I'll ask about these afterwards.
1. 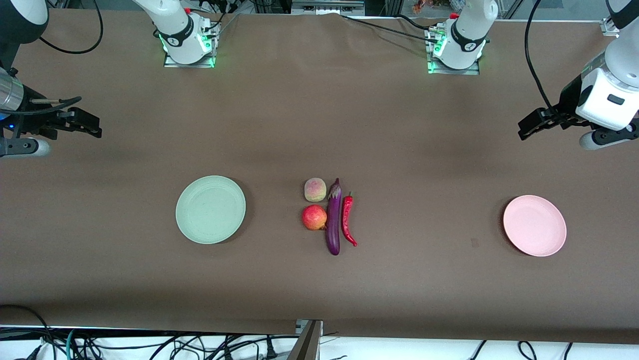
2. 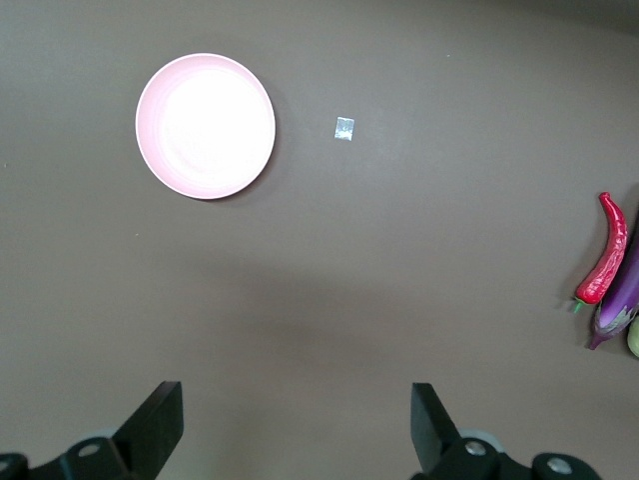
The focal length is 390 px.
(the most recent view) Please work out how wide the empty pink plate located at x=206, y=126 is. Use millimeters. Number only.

199

